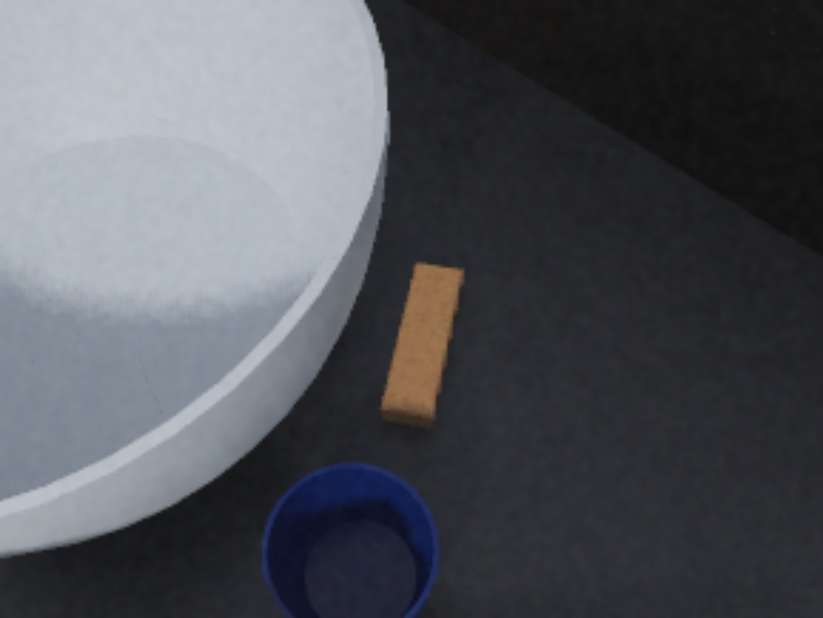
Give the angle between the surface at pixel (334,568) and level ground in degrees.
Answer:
0
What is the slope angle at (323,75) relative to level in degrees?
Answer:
75
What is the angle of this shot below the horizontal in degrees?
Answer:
60
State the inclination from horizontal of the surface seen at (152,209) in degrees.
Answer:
0
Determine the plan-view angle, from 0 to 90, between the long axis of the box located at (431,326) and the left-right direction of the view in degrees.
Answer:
78
